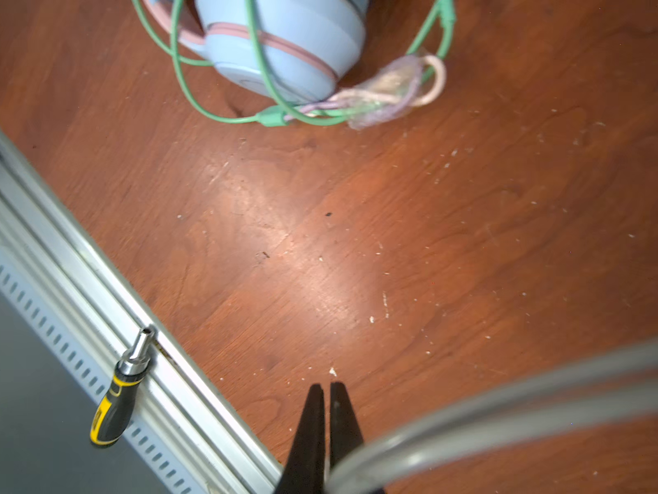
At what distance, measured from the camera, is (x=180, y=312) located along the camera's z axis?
0.25m

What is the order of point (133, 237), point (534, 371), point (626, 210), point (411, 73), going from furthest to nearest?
1. point (133, 237)
2. point (534, 371)
3. point (626, 210)
4. point (411, 73)

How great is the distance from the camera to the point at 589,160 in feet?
0.53

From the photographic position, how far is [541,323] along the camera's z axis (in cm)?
18.6

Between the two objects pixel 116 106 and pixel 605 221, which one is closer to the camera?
pixel 605 221

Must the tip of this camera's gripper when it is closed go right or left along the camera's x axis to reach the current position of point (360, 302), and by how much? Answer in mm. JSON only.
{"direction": "right", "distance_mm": 26}

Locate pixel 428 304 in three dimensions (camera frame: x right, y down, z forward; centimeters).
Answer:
(7.1, 3.8, 20.0)

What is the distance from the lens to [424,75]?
120 mm

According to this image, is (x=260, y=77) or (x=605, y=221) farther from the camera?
(x=605, y=221)

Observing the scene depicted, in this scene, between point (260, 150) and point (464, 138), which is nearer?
point (464, 138)

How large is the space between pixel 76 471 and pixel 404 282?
438 millimetres

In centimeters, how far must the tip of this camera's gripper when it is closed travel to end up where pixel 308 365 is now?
14.6

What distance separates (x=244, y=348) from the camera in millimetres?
245

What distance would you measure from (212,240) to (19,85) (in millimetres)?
217

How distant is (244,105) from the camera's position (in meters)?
0.20

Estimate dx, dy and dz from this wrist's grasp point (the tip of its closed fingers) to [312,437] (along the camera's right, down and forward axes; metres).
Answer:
(-0.002, -0.004, -0.026)

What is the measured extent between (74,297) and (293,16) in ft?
1.04

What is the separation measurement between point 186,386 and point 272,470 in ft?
0.36

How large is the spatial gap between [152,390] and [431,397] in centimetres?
26.4

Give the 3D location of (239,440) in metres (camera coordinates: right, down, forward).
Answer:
(-0.086, 0.174, 0.269)

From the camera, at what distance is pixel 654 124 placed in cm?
15.1

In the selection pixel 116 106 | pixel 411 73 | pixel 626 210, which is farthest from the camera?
pixel 116 106

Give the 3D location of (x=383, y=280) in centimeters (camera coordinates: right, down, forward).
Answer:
(3.9, 2.3, 20.3)

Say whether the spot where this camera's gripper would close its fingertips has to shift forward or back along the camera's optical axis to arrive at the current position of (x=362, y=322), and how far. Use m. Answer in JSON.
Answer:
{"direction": "forward", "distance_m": 0.119}

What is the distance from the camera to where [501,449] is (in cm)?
21.1

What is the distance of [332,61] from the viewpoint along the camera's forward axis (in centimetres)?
12.9

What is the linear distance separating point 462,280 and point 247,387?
201 millimetres
